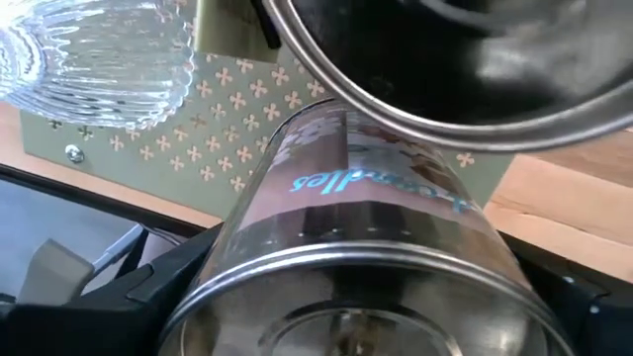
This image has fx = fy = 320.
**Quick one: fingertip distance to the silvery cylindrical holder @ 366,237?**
5.3 cm

